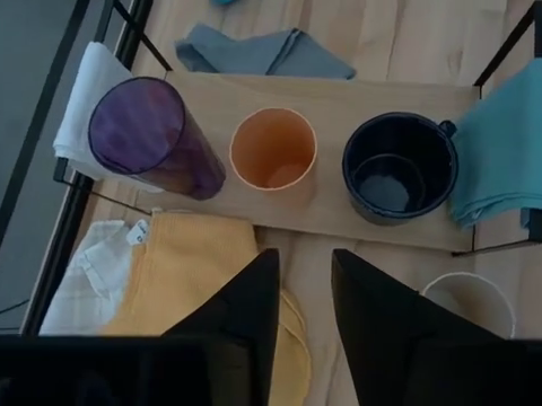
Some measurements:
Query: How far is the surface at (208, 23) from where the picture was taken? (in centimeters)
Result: Depth: 56.6 centimeters.
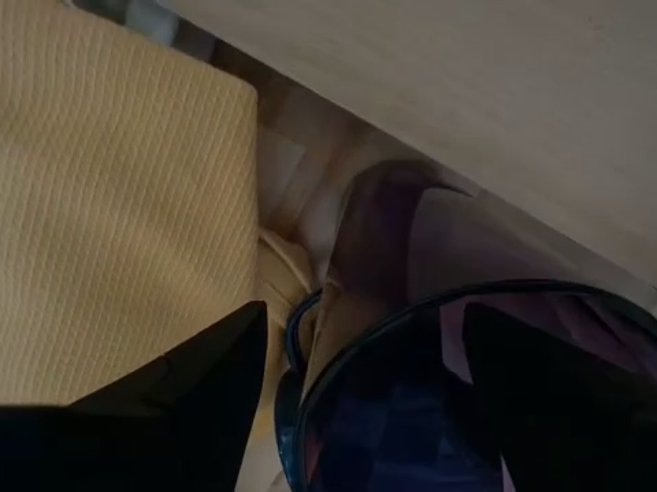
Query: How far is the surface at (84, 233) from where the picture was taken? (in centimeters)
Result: Depth: 17.5 centimeters.
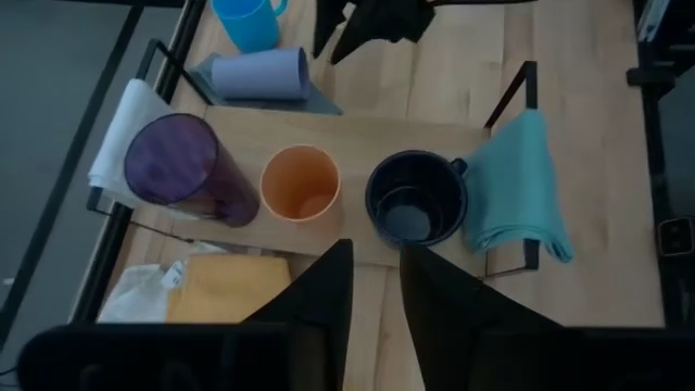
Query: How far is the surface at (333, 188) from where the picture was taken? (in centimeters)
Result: Depth: 40.4 centimeters.
